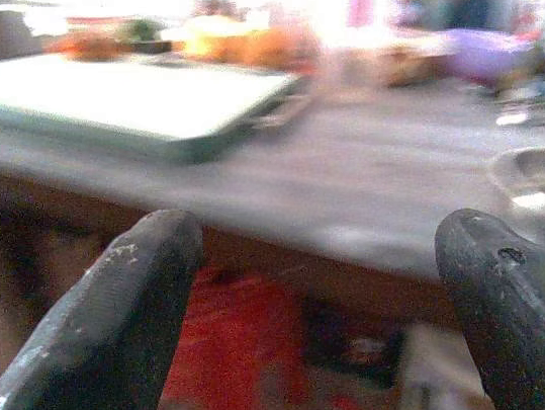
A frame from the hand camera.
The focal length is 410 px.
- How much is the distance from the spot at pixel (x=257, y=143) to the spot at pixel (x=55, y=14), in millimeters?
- 400 mm or so.
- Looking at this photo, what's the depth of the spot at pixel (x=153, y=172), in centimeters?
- 33.1 cm from the camera.
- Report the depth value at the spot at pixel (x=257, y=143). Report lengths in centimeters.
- 39.1 cm, roughly.
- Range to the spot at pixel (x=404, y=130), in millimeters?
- It's 457 mm away.
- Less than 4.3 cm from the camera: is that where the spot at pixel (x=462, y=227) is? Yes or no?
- No.
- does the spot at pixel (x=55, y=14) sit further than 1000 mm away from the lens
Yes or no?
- No.
